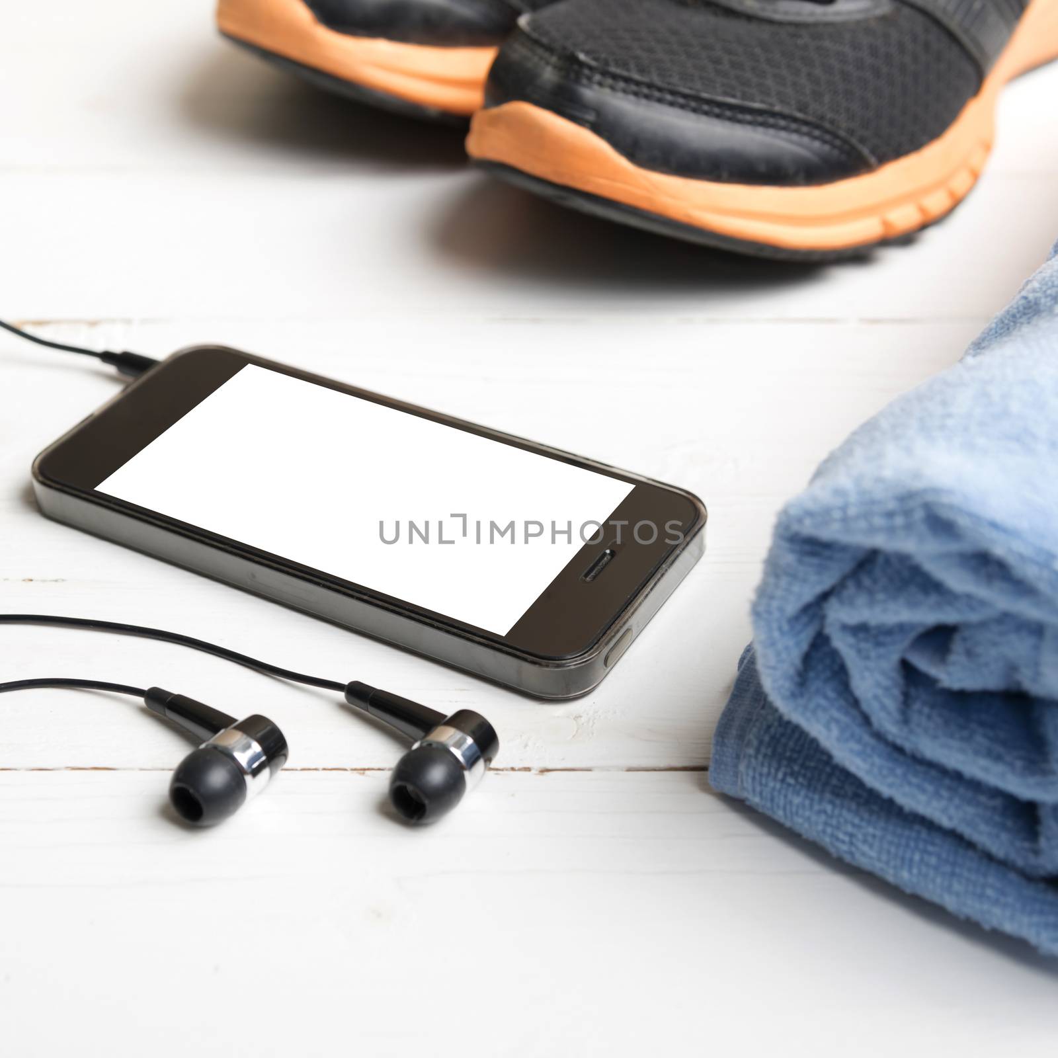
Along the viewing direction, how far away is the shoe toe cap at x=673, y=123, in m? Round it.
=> About 0.46m.
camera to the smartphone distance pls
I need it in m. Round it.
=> It's roughly 0.39m from the lens.
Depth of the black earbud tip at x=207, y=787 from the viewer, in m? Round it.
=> Roughly 0.34m.
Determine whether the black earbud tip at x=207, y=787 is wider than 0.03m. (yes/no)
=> No
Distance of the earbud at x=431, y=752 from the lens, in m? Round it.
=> It's about 0.35m away.
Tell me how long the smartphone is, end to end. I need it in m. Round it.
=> It comes to about 0.12m.
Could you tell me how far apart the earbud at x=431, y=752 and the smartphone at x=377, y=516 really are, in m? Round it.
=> ~0.06m
